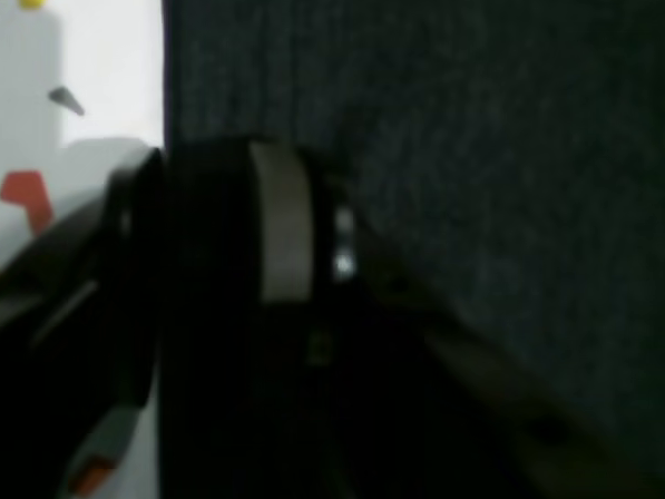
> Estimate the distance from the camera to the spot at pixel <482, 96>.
11.9cm or so.
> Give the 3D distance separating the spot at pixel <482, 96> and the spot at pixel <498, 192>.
~1.8cm
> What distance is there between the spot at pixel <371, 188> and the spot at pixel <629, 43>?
My estimate is 5.8cm.
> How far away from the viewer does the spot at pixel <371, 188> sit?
11.4cm or so.
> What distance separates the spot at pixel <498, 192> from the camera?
Maybe 11.9cm.
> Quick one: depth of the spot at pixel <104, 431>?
Looks like 10.4cm.
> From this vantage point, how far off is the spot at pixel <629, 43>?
Close to 12.6cm.
